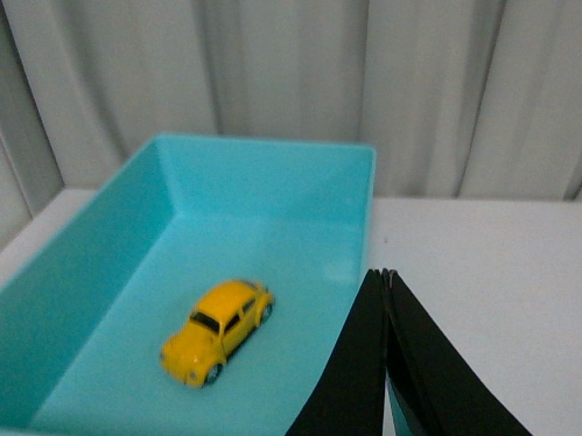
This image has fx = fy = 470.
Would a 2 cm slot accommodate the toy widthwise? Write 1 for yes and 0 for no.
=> 0
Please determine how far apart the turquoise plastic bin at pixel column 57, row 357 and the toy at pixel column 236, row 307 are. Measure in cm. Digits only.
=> 14.3
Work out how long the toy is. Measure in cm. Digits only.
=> 9.4
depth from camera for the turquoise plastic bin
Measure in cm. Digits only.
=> 35.8
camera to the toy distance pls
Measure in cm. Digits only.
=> 36.6
